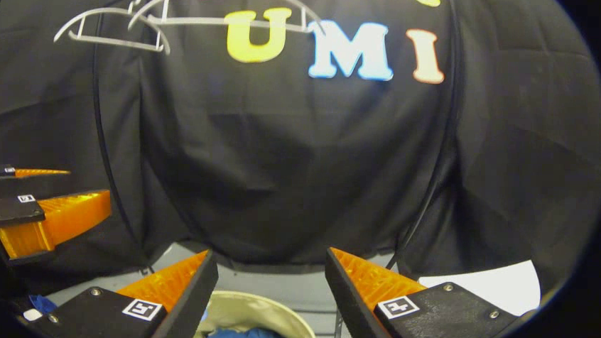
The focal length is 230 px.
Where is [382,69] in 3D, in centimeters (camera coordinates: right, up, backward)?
(34.7, 44.3, -80.5)

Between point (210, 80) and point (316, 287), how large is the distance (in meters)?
1.20

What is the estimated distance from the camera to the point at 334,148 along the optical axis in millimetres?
876

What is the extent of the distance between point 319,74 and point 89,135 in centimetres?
98.9

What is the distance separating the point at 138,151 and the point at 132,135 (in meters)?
0.10

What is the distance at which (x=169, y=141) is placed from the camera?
0.89 meters

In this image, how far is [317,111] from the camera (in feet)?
2.78

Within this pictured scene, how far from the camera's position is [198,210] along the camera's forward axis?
987 mm

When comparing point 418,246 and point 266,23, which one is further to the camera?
point 418,246

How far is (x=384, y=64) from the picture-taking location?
79.8cm

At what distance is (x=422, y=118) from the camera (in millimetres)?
873

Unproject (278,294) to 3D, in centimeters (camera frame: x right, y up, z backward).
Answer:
(-8.0, -68.6, -94.2)

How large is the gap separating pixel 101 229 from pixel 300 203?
0.89 meters

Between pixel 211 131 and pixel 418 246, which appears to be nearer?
pixel 211 131

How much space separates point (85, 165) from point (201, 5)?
3.276 ft

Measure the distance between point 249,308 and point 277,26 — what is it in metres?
1.27

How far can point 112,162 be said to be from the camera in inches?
29.43

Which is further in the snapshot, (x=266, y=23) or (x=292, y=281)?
(x=292, y=281)

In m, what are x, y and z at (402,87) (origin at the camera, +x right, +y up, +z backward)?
(0.435, 0.367, -0.826)

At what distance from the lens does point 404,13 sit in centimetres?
71.8

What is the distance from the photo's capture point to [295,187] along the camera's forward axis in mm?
922
